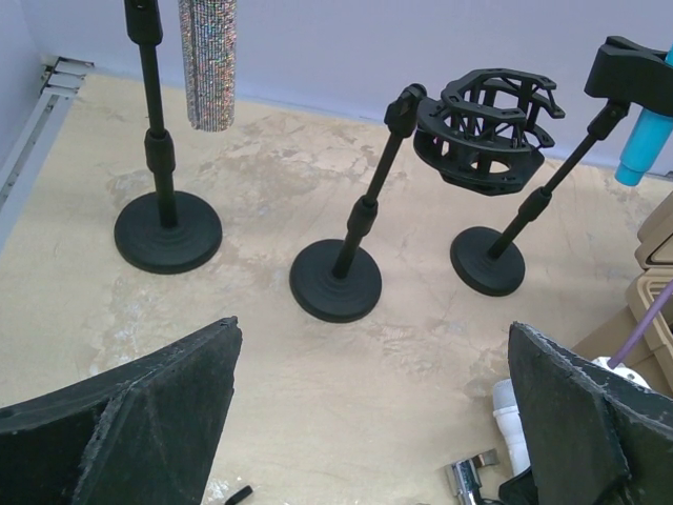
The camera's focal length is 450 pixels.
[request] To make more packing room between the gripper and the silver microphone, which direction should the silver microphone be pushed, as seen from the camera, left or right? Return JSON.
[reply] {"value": "left"}
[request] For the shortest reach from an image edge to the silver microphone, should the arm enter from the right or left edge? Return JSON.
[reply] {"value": "left"}
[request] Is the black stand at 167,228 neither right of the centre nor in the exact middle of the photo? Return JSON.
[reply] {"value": "yes"}
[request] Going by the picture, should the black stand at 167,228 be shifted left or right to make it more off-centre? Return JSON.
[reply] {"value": "left"}
